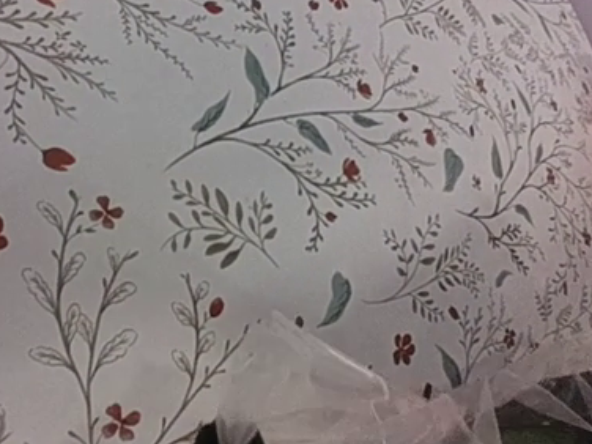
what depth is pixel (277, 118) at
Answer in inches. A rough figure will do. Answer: 10
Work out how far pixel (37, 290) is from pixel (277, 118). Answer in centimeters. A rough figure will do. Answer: 13
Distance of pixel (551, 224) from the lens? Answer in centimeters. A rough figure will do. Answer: 40
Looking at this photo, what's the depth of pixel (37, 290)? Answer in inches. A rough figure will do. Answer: 6
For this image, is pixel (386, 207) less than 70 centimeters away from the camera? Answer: Yep.
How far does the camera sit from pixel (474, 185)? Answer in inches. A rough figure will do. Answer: 13
